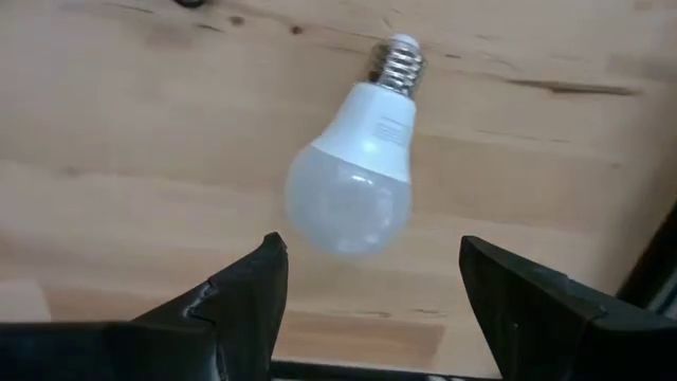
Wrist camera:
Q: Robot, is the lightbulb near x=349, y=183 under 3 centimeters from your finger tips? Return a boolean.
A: false
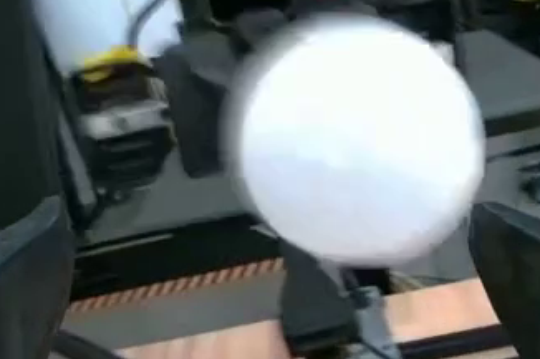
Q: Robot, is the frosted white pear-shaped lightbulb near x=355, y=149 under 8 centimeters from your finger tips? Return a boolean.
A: true
